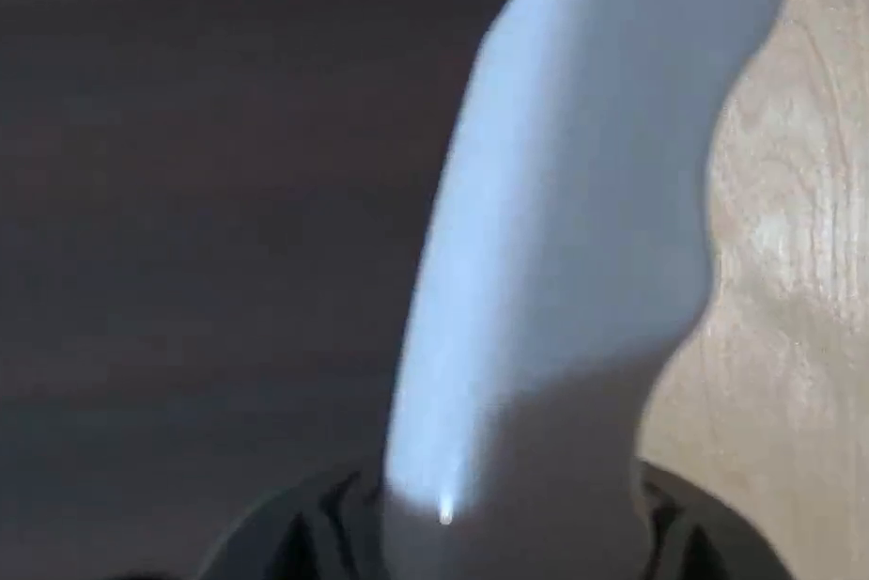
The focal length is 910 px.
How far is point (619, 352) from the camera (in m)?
0.083
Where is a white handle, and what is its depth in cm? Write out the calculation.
Location: (566, 259)
Edges: (409, 324), (654, 384)
Size in pixels = sqrt((654 - 409)^2 + (384 - 324)^2) = 252 px
Actual size: about 2.4 cm
Distance from the camera = focal length * actual size / size in pixels = 910 * 2.4 / 252 = 8.7 cm
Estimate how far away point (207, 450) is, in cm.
110.5
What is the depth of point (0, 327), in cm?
99.9
